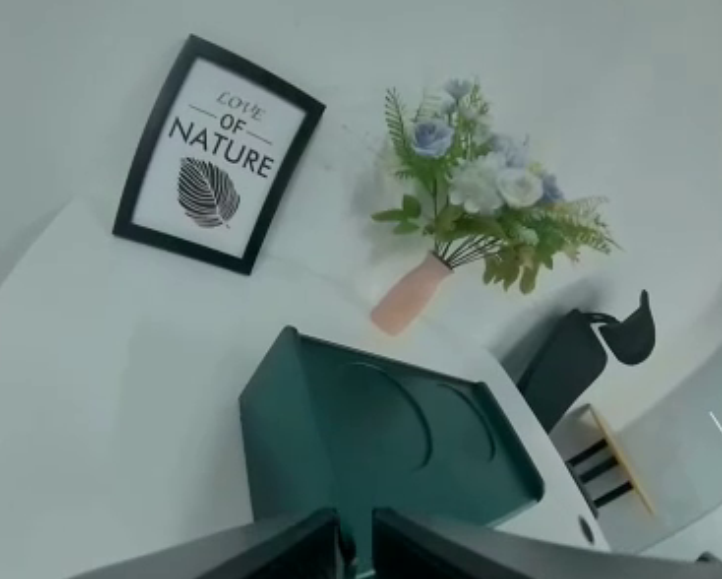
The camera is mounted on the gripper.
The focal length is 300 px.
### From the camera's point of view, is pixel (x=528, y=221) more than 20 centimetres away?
Yes.

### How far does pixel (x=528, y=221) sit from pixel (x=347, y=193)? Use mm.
Approx. 217 millimetres.

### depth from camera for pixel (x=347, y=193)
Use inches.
Approx. 15.5 inches.

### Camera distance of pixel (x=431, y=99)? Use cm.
Approx. 27.2 centimetres.

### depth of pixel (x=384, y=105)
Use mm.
Approx. 339 millimetres.

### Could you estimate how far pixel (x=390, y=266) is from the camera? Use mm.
Approx. 488 millimetres.

